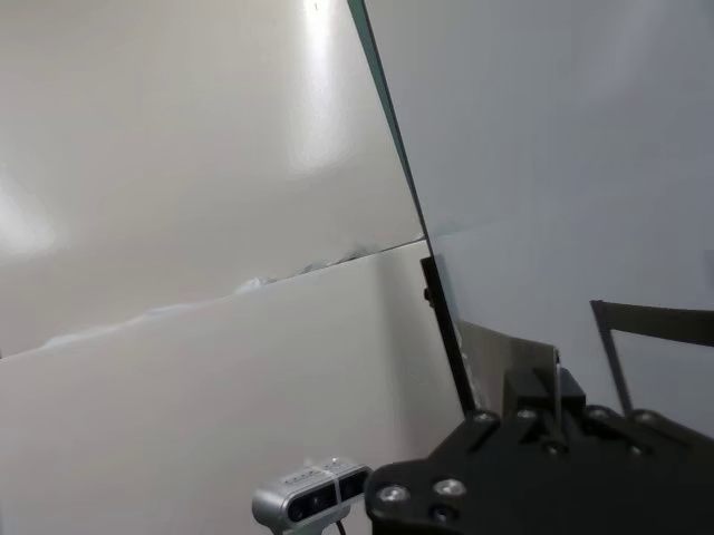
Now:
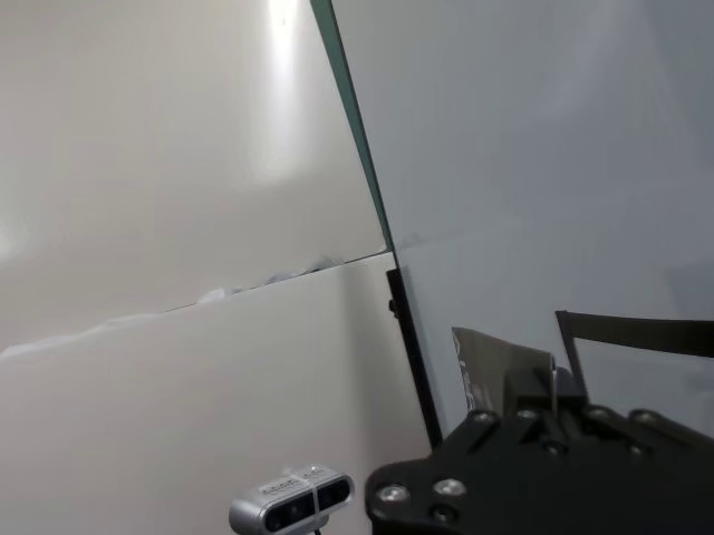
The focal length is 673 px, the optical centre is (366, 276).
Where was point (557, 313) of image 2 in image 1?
[592, 303]
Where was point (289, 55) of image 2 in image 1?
[323, 42]
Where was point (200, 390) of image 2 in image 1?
[238, 380]
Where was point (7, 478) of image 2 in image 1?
[53, 466]
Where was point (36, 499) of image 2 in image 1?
[81, 487]
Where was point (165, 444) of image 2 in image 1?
[205, 433]
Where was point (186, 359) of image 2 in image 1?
[224, 349]
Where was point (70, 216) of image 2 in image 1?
[111, 209]
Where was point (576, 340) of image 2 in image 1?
[613, 332]
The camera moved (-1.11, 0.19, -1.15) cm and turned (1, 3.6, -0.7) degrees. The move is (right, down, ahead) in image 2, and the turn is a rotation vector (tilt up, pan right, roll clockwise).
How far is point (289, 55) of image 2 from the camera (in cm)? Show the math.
Match in image 1: (323, 42)
Lens distortion: small
With the camera's turn undone = (323, 42) rotated by (-1, -3.6, 0.7) degrees = (283, 53)
Disparity in x = 283 − 289 = -6 px, too small to triangulate
Estimated depth ≈ 130.3 cm
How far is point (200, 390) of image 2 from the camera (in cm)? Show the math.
Match in image 1: (238, 380)
Lens distortion: small
With the camera's turn undone = (238, 380) rotated by (-1, -3.6, 0.7) degrees = (192, 392)
Disparity in x = 192 − 200 = -8 px, too small to triangulate
Estimated depth ≈ 105.9 cm
